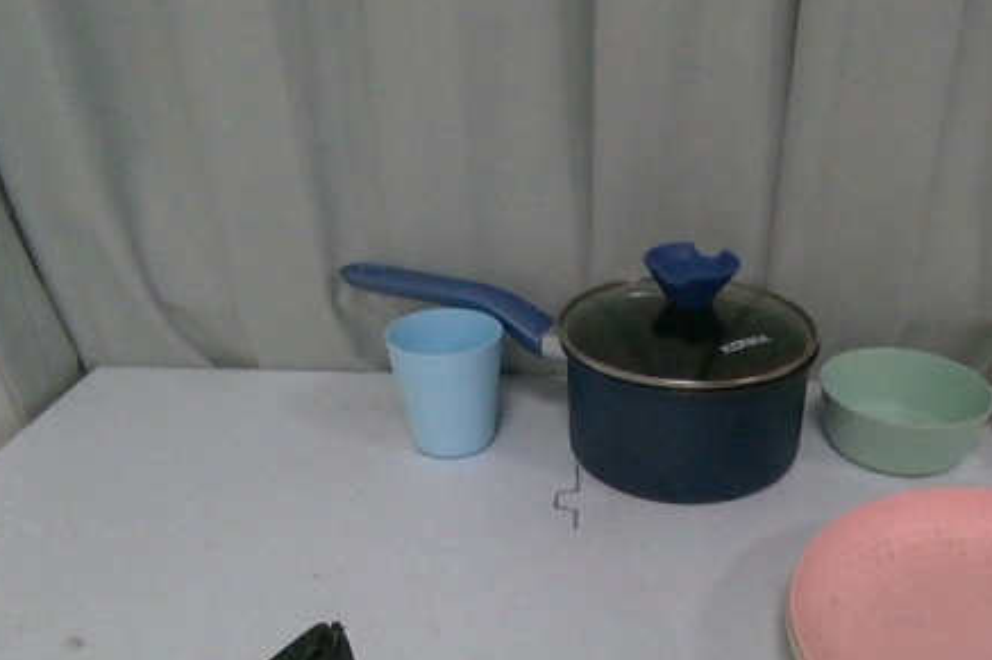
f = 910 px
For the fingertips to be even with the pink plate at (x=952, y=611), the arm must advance 29.3 cm.
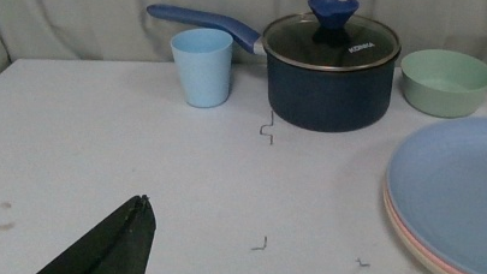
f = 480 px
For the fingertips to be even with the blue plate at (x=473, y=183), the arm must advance 29.9 cm.
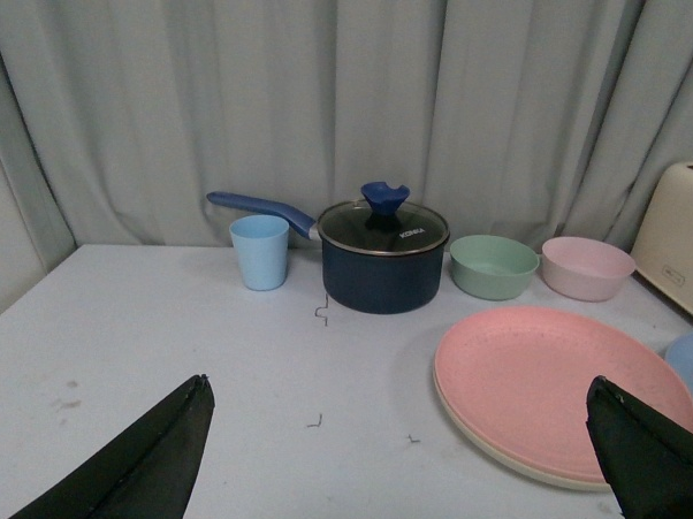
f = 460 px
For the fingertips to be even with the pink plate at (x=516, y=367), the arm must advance 29.3 cm.
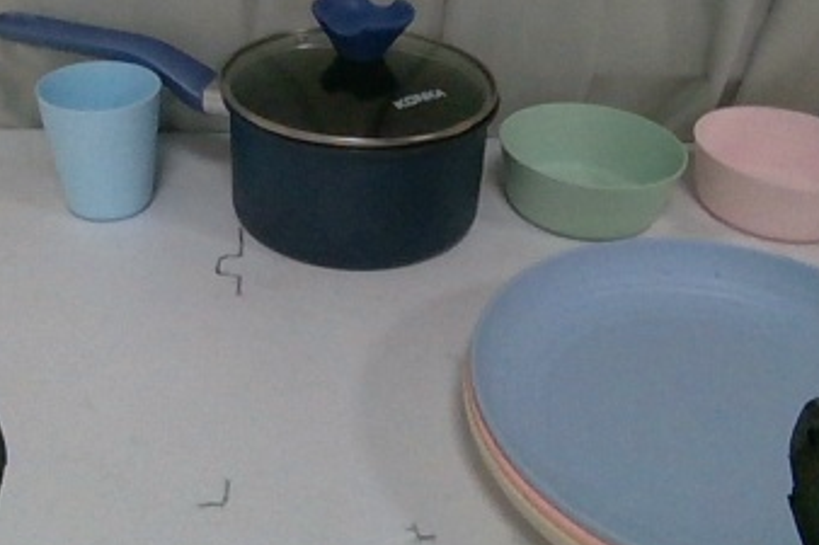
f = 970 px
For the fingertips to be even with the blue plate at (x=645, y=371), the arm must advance 29.9 cm.
